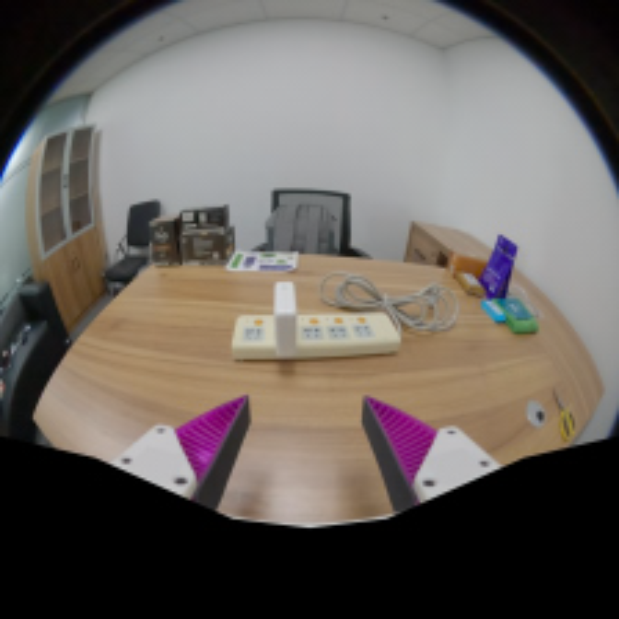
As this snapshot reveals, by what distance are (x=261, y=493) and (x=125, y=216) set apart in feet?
7.839

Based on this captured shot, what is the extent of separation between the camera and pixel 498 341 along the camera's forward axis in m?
0.421

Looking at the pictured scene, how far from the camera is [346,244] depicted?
1.225 metres

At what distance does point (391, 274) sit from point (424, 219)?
55.37 inches

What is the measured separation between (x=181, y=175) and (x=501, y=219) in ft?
7.400

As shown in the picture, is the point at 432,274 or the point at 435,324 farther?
the point at 432,274

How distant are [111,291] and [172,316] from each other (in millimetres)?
2049

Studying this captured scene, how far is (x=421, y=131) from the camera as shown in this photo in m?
1.295

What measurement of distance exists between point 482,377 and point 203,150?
2012 mm

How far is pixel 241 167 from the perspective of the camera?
149.4 cm

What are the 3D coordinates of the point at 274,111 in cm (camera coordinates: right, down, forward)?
(-24.6, -138.5, 125.9)

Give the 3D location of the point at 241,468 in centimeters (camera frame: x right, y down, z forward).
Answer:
(-7.5, 17.7, 21.7)

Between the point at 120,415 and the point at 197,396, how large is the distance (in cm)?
13.3

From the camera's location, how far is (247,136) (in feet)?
4.463

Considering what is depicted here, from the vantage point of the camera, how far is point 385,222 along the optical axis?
1.736m

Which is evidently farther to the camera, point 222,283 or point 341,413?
point 222,283

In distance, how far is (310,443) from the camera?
0.830 feet

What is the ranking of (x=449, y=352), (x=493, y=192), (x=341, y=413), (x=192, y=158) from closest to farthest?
(x=341, y=413) → (x=449, y=352) → (x=493, y=192) → (x=192, y=158)

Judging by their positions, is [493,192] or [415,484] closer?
[415,484]

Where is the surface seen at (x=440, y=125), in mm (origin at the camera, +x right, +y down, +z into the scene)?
(1023, -1430, 1238)

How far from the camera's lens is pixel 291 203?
3.842 ft

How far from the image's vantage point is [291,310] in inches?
11.36

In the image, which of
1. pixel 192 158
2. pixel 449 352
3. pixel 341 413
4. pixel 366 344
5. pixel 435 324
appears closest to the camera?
pixel 341 413
